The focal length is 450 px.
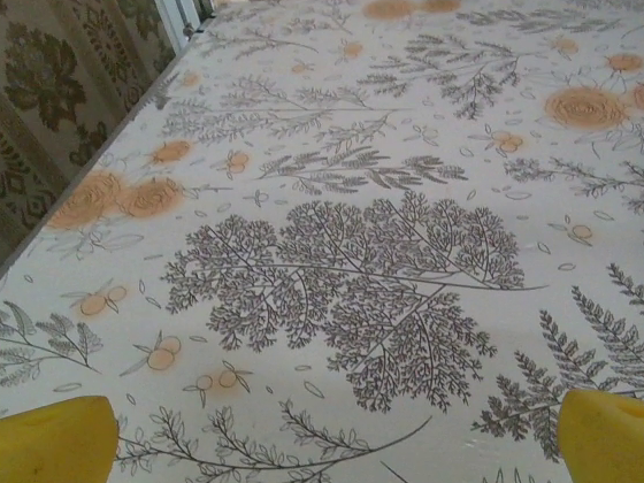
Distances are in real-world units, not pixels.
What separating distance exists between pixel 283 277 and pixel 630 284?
139mm

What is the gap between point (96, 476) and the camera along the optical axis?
8.7 cm

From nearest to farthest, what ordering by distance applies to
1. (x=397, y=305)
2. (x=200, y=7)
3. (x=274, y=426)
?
(x=274, y=426) < (x=397, y=305) < (x=200, y=7)

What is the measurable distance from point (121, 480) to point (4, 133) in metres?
0.249

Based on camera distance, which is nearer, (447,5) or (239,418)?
(239,418)

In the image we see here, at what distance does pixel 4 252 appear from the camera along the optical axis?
0.973ft

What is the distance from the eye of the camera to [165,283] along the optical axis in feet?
0.666

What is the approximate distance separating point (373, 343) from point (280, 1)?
33.8 centimetres

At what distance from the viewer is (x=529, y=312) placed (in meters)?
0.169

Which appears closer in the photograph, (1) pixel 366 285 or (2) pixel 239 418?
(2) pixel 239 418

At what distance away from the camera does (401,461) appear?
0.141 metres

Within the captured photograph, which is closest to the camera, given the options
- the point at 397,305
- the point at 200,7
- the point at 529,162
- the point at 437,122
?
the point at 397,305

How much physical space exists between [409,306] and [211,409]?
0.278 ft

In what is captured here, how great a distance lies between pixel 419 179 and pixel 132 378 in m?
0.157

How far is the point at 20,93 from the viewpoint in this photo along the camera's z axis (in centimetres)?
30.0

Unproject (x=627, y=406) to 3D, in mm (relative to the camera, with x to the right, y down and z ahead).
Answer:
(55, 30, 79)

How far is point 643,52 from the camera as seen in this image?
27.1 centimetres

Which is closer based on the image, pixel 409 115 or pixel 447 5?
pixel 409 115

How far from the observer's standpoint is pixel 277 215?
221 mm

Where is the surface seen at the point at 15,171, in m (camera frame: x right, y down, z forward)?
(-0.205, -0.047, 0.301)

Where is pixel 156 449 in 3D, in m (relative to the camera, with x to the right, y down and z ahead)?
(-0.058, 0.072, 0.154)

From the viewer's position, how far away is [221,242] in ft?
0.705

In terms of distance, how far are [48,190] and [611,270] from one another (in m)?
0.352
